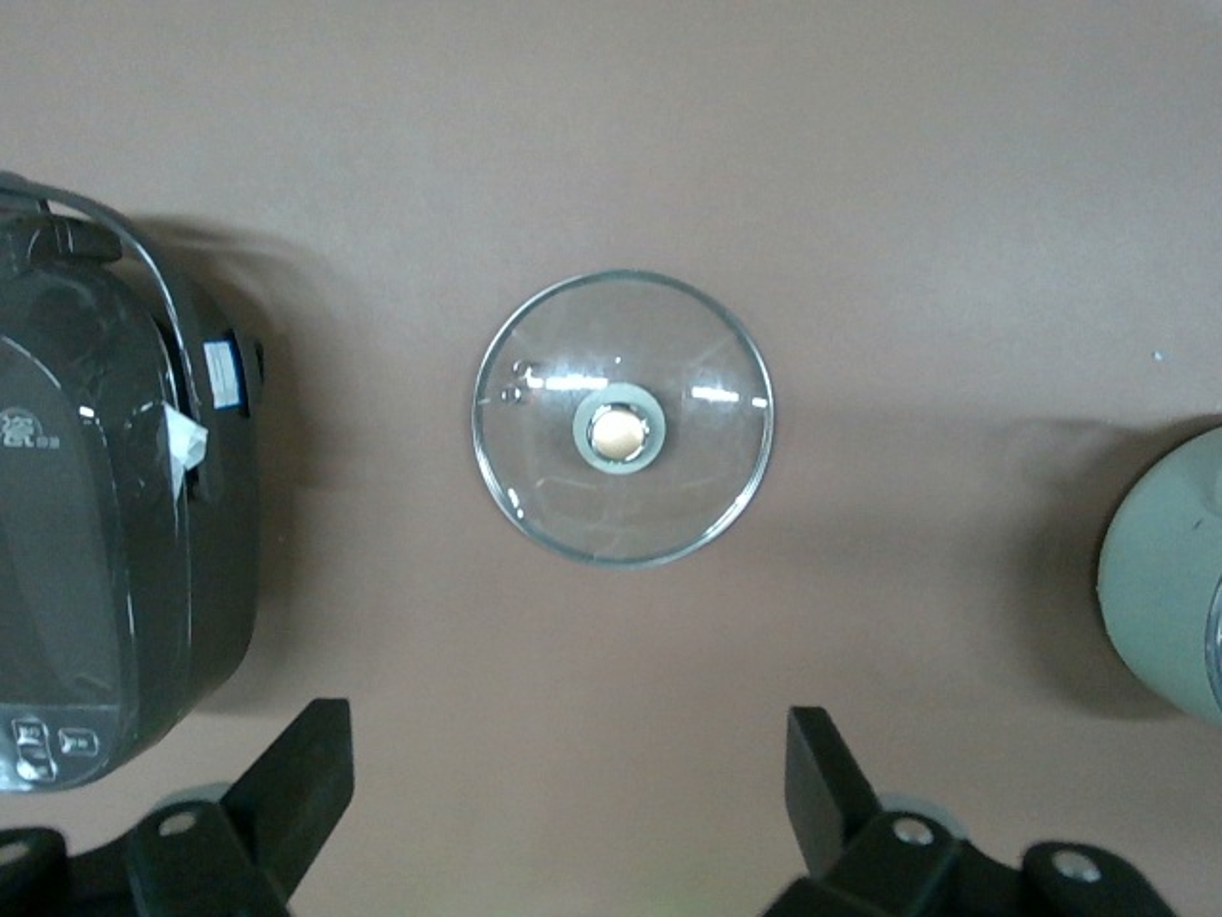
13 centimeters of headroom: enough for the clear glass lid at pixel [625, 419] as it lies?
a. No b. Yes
b
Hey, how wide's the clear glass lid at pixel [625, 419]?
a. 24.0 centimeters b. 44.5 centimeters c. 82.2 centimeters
a
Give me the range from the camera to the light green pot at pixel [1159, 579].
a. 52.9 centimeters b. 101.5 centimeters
a
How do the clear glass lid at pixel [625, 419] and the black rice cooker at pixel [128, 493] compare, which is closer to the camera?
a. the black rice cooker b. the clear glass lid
a
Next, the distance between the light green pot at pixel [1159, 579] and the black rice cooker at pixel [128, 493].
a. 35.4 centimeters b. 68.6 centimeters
b
